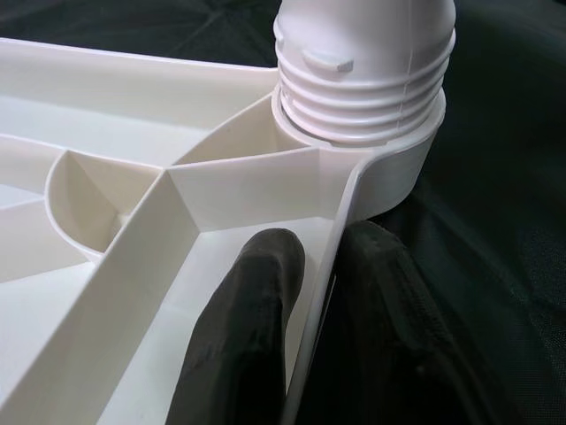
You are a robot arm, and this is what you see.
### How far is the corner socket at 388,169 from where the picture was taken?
11.5 cm.

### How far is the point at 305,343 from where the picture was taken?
7.2 cm.

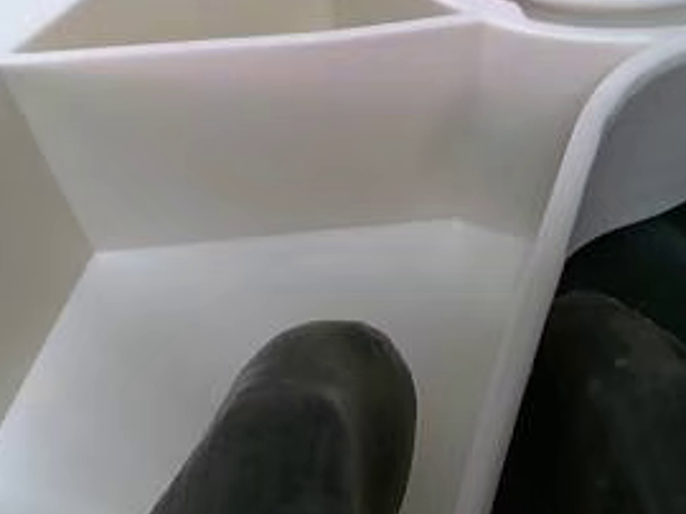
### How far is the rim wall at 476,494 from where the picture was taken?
7.5 cm.

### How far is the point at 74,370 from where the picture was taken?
13.8 cm.

